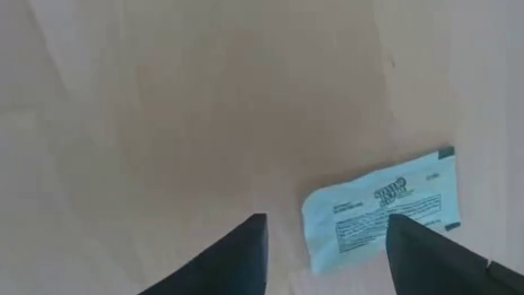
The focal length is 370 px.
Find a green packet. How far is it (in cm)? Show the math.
Location: (386, 206)
Edges: (305, 236), (456, 185)
Size in the image = √((456 - 305)² + (236 - 185)²) = 159 px
Physical size ≈ 6.3 cm
Distance = focal length · physical size / size in the image = 370 · 6.3 / 159 = 14.7 cm
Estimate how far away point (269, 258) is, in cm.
13.4
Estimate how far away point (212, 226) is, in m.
0.12
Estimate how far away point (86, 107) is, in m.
0.10
